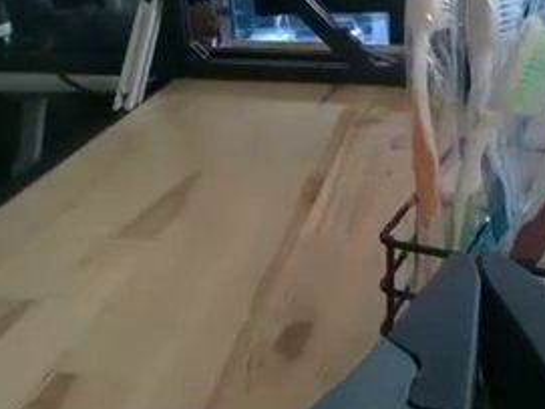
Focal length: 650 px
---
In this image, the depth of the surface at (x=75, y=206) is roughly 48.3 centimeters.
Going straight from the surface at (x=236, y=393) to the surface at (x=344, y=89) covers 42.8 centimeters.
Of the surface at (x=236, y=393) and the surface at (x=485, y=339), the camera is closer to the surface at (x=485, y=339).
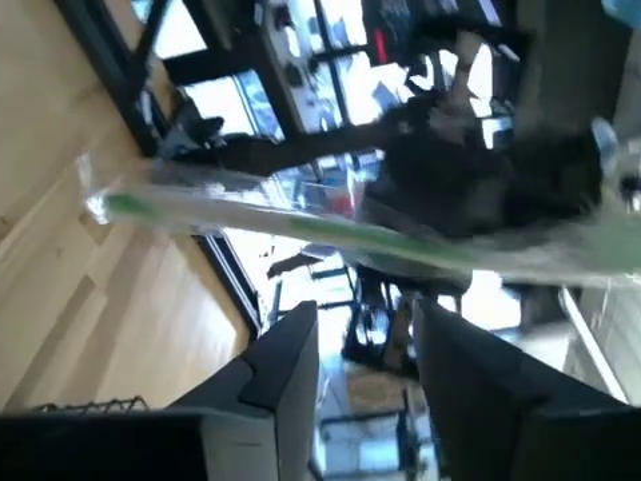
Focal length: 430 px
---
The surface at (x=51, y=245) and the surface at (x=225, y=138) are 30.0 centimeters apart.
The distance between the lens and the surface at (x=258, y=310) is 88.4 centimeters.
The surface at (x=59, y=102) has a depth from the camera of 47.1 centimeters.
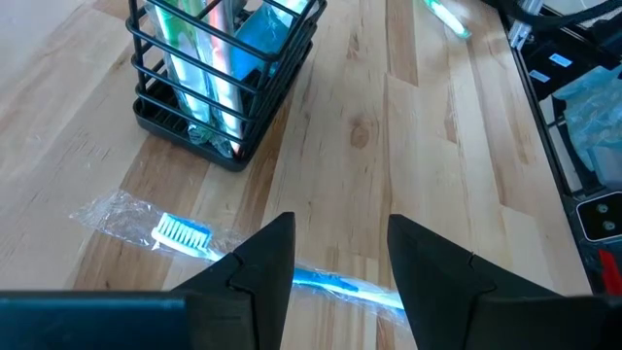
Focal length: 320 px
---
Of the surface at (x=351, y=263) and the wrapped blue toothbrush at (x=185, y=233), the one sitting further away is the surface at (x=351, y=263).
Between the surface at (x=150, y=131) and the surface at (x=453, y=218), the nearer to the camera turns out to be the surface at (x=150, y=131).
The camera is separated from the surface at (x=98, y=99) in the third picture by 20.9 centimeters.
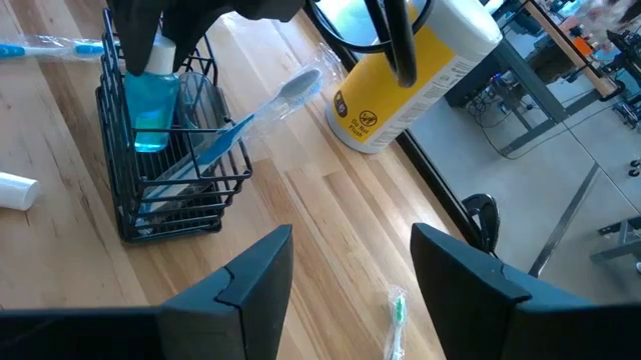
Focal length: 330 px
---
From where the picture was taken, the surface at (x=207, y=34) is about 41.8 centimeters away.
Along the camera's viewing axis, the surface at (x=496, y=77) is 270.3 centimeters out.
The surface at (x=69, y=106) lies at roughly 27.8 centimeters from the camera.
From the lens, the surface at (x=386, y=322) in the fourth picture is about 33.5 centimeters away.
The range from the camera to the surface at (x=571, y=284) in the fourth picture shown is 223.6 centimeters.
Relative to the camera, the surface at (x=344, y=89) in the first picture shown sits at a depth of 67.0 centimeters.
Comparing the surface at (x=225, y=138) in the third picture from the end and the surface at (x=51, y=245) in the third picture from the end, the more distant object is the surface at (x=225, y=138) in the third picture from the end.
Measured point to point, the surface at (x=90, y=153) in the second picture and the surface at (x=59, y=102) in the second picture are 6.1 centimeters apart.
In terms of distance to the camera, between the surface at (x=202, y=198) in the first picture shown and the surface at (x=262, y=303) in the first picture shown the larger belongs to the surface at (x=202, y=198) in the first picture shown.
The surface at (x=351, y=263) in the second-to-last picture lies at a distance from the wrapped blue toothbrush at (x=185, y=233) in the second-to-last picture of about 11.0 centimeters.
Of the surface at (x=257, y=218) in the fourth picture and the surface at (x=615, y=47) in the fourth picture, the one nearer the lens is the surface at (x=257, y=218) in the fourth picture.
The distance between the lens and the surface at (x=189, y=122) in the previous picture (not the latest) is 20.5 centimeters.
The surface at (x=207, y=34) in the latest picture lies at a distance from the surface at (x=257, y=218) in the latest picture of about 26.3 centimeters.
